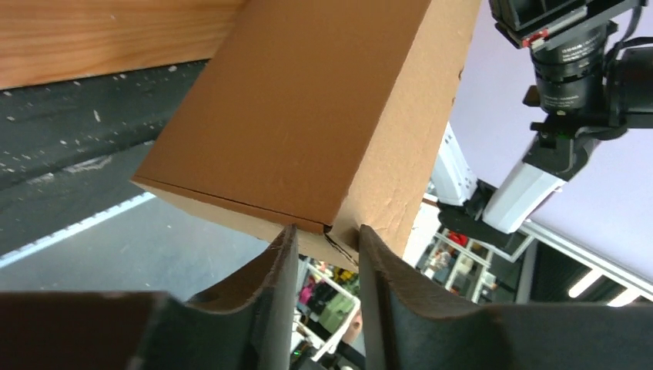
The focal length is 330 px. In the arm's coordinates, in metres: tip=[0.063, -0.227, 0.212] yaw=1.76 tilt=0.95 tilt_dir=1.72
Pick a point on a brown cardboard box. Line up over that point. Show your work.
Brown cardboard box: at (298, 142)
Spot straight below the gripper: (258, 182)
Offset right in the picture: about 0.023 m
Offset up in the picture: about 0.012 m
Picture right, in the arm's axes = (cos(yaw), sin(yaw)) = (cos(1.76), sin(1.76)) = (-0.188, 0.982)
Picture up, in the arm's axes = (-sin(yaw), cos(yaw)) = (-0.982, -0.188)
Move = offset right * picture right + offset up * picture up = 0.023 * (-0.188, 0.982) + 0.012 * (-0.982, -0.188) = (-0.016, 0.020) m
New position = tip + move = (0.063, -0.227) + (-0.016, 0.020) = (0.047, -0.207) m
Distance to move = sqrt((-0.016)^2 + 0.020^2) = 0.026 m
Lined up before moving (within 0.02 m)? 0.026 >= 0.02, so no
